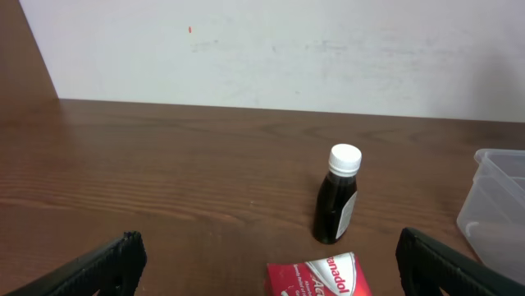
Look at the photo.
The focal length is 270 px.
### The red packet is the target. How far do I shift sideways and vertically to align? Measure in inches.
The move is 2.1 inches to the right and 5.0 inches down.

### Tell me whether the white cap sits left of the fingers.
no

### how far do I still have to push forward to be even with the red packet
Measure in inches.
3.4 inches in the pointing direction.

### From the tips of the fingers, how far forward along the approach axis is the white cap? Measure in inches.
Still 6.2 inches.

### How far sideways must you move the gripper to be aligned with the bottle? Measure in inches.
2.9 inches to the right or so.

### 4 inches forward along the gripper axis — would that still leave it short of the bottle?
yes

